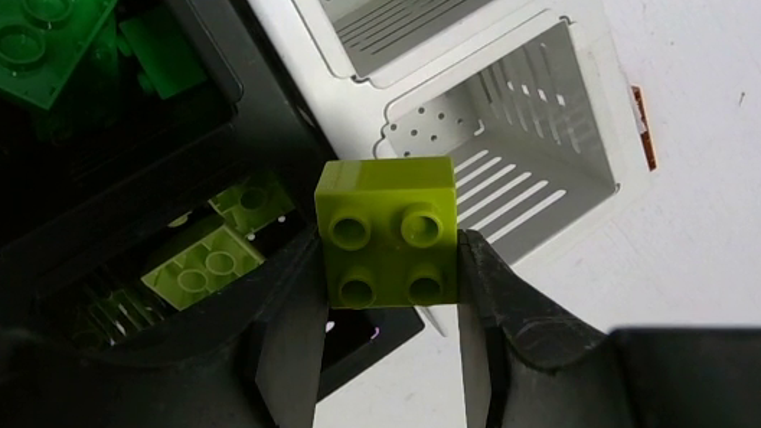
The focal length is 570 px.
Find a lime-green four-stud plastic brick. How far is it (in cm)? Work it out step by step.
Pixel: (385, 211)
Endpoints: (384, 161), (390, 306)
Apparent span = √((390 − 384)² + (306 − 161)²) = 145 px
True span ≈ 3.7 cm
Distance = focal length × true span ÷ apparent span = 570 × 3.7 ÷ 145 = 14.5 cm
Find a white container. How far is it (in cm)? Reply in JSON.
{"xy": [474, 26], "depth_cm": 17.8}
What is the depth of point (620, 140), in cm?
21.8
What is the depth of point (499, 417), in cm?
6.9
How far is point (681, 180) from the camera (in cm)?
42.7
